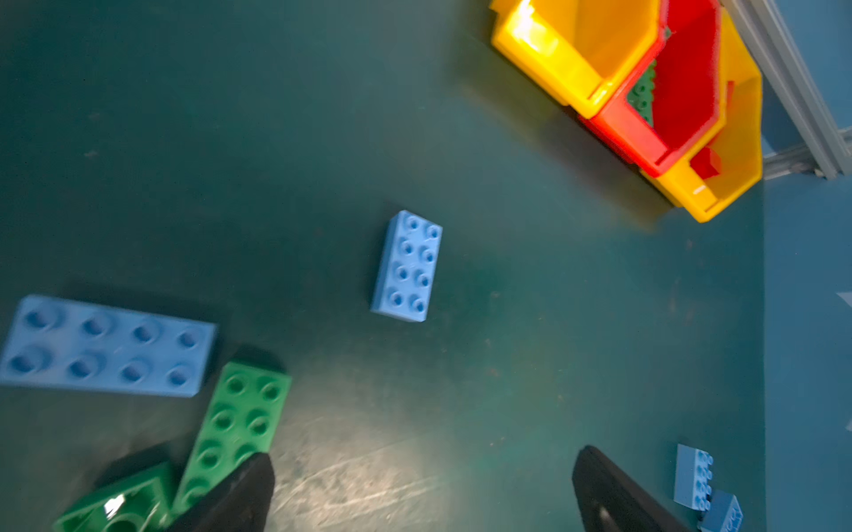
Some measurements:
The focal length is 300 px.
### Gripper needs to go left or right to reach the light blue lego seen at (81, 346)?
left

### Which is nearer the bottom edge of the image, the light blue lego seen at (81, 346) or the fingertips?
the fingertips

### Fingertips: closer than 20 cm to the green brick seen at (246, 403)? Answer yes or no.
yes

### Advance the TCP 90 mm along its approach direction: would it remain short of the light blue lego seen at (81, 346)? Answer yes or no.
no

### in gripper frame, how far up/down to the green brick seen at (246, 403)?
down 2.7 cm

